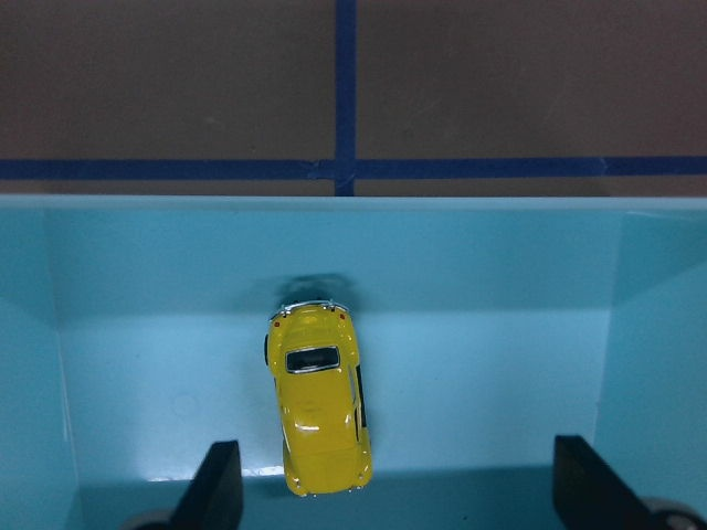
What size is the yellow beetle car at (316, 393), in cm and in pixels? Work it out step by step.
Physical span ≈ 9.4 cm
Endpoints: (305, 301), (328, 491)
Span in pixels = sqrt((328 - 305)^2 + (491 - 301)^2) = 191 px
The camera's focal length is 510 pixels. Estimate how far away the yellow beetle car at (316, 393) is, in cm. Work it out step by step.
Depth = focal length * physical span / span in pixels = 510 * 9.4 / 191 = 25.1 cm
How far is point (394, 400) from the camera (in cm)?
28.2
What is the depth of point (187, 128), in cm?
24.8
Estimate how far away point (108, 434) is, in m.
0.275
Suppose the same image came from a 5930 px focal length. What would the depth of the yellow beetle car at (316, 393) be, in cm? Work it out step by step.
Depth = focal length * physical span / span in pixels = 5930 * 9.4 / 191 = 291.8 cm
